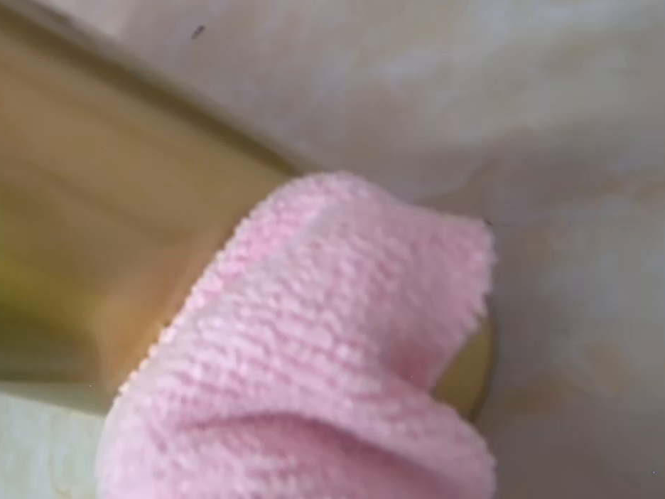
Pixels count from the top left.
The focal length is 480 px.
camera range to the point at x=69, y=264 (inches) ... 2.4
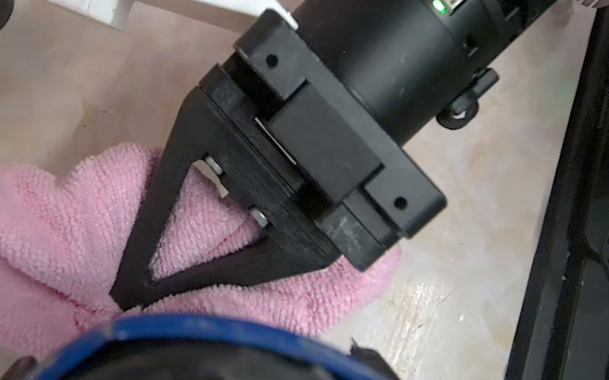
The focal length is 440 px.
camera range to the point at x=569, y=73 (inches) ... 14.6
